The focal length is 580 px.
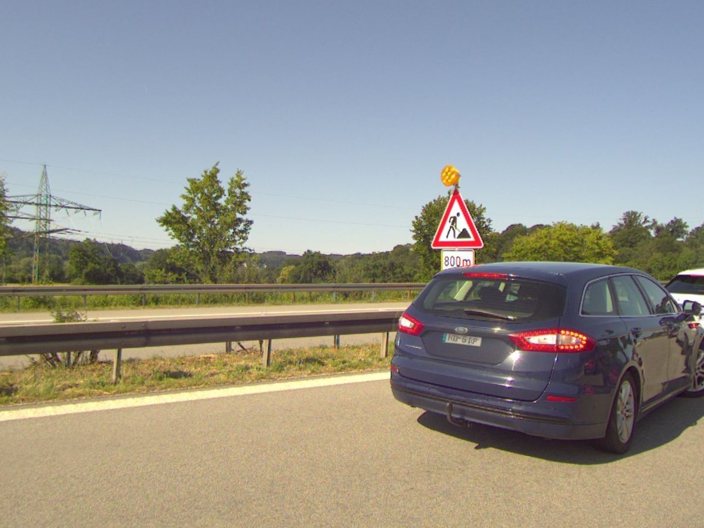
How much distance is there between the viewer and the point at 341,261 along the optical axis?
92.9 ft

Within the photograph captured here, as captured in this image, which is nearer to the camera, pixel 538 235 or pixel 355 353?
pixel 355 353

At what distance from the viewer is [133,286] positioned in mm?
19104

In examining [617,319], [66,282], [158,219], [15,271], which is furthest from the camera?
[158,219]

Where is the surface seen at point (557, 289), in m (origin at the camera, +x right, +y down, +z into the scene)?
(1.56, 0.19, 4.67)

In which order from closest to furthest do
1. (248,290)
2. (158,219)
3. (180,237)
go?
(248,290) → (158,219) → (180,237)

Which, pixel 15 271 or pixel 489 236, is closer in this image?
pixel 15 271

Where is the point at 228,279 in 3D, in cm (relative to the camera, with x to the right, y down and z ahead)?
(-459, 56, 2116)

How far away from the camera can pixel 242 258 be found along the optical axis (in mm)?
24237

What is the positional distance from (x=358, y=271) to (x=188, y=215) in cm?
886

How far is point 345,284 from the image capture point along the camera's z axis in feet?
80.0

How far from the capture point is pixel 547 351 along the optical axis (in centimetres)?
437

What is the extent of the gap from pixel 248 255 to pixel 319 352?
57.3 ft

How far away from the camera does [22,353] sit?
22.7 ft

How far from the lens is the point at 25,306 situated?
16.7 m

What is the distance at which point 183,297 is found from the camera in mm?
22759

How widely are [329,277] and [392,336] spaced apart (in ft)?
76.1

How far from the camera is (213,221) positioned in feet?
88.4

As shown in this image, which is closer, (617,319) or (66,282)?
(617,319)

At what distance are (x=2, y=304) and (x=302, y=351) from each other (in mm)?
13042

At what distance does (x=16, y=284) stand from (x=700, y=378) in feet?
56.9

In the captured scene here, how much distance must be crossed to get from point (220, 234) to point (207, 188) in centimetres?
226

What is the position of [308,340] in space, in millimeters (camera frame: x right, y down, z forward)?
(-779, 1298, 10239)
